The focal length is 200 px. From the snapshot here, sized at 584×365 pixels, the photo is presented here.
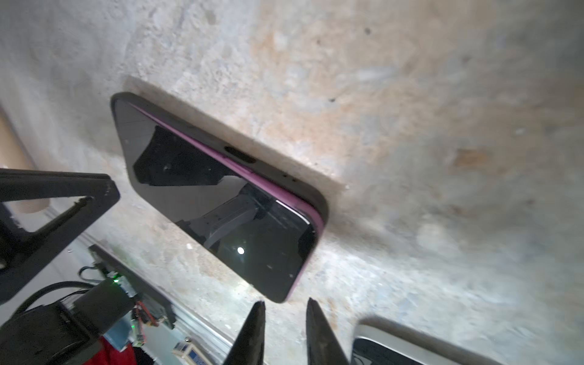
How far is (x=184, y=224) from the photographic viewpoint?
0.493ft

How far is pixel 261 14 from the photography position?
0.253ft

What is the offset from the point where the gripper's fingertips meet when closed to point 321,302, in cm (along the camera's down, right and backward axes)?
(1.5, 2.8, -4.3)

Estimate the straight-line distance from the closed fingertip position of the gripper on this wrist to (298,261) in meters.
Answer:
0.02

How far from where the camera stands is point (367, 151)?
8.1 centimetres

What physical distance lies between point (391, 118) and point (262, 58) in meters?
0.06

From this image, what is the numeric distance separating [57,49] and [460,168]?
0.26m

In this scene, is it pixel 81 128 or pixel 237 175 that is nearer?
pixel 237 175

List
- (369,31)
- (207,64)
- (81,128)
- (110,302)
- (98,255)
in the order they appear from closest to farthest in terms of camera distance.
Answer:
(369,31) → (207,64) → (81,128) → (110,302) → (98,255)

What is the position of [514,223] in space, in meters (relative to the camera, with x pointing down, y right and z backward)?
(0.008, 0.078, -0.069)

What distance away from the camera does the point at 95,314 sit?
0.29 m

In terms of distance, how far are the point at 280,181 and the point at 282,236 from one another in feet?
0.09

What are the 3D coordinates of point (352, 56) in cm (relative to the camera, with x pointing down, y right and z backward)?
(-4.5, 2.4, -7.0)

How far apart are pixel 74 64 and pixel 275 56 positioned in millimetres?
167

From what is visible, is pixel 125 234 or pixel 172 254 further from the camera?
pixel 125 234

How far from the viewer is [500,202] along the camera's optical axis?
0.07 m

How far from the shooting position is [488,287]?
0.08 metres

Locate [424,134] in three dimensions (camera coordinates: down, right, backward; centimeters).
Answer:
(-2.0, 4.9, -7.0)

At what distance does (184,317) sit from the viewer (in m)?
0.30

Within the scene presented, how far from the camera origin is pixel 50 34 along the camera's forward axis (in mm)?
147

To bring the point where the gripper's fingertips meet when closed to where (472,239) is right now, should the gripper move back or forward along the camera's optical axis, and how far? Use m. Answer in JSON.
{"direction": "back", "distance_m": 0.017}

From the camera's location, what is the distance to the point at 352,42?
2.67 inches

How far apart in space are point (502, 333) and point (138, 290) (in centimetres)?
40.0

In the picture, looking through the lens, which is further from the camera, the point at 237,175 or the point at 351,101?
the point at 237,175

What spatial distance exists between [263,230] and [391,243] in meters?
0.06

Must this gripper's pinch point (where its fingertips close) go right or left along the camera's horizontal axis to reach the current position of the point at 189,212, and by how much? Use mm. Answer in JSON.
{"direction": "left", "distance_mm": 61}

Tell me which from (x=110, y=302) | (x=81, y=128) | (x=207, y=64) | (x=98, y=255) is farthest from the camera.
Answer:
(x=98, y=255)
